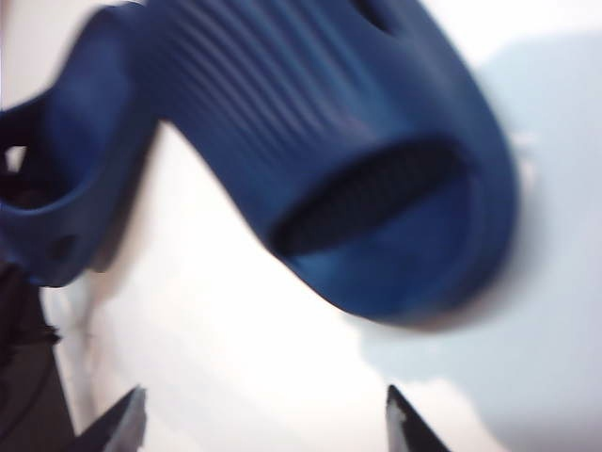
[request] Report the depth value at point (388, 78). Give it in centimeters. Answer in JSON.
[reply] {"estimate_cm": 12.8}
[request] Estimate, in the real 3D scene, the distance from point (504, 83) to point (32, 356). Give it in centimeters. Answer in JSON.
[reply] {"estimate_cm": 71.2}
[request] Point (48, 53) vs point (504, 83): is the first one nearer the camera? Answer in JSON.
[reply] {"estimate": false}
[request] Roughly how far is point (114, 413) from point (322, 348) in the actual scene (centimeters)? Answer in JSON.
[reply] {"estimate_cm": 15.3}
[request] Point (533, 241) and point (388, 78): distance (centimeters)? Answer in JSON.
[reply] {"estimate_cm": 7.3}
